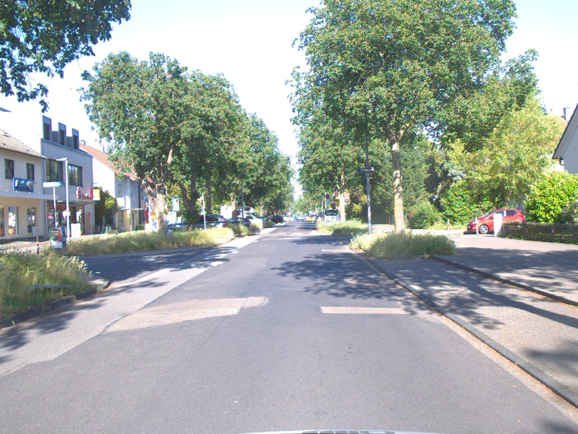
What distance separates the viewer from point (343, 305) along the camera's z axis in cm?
1013

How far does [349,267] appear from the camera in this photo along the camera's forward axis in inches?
682

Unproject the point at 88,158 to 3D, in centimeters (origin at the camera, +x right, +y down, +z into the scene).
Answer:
(-1984, -553, 5890)

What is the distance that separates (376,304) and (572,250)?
9.38m

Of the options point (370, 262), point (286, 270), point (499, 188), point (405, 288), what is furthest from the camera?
point (499, 188)

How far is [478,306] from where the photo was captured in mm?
9588

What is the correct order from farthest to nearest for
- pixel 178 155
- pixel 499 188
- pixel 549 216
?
1. pixel 499 188
2. pixel 178 155
3. pixel 549 216

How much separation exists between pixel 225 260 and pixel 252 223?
36441 millimetres

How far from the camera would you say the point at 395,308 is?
974 centimetres

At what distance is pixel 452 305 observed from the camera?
983cm

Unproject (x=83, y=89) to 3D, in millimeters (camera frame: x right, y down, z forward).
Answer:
(-11632, -6876, 33642)

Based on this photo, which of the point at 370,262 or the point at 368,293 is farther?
the point at 370,262

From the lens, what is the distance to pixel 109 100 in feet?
96.9

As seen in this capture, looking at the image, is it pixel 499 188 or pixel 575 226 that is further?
pixel 499 188

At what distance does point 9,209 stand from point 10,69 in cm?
2922

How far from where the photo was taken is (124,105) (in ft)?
97.5

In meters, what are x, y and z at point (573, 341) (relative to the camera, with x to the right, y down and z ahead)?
(3.36, 1.40, 6.73)

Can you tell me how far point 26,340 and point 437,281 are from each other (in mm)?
8506

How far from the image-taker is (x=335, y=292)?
11.5 meters

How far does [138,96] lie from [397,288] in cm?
2160

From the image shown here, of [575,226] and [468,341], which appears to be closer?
[468,341]

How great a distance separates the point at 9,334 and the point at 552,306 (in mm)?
8348

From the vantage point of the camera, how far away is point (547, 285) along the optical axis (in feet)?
35.0
